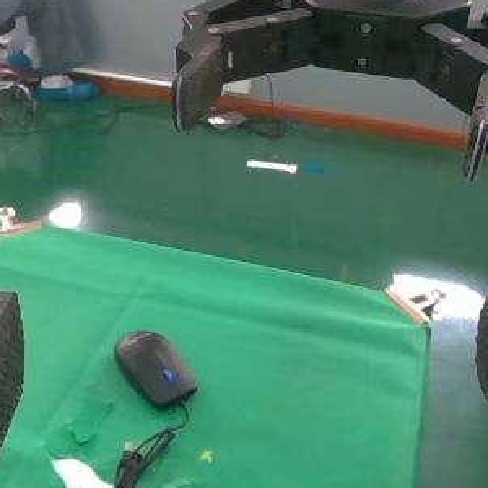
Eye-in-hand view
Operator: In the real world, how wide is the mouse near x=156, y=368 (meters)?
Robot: 0.063 m
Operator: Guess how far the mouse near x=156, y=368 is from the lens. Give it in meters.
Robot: 0.723 m
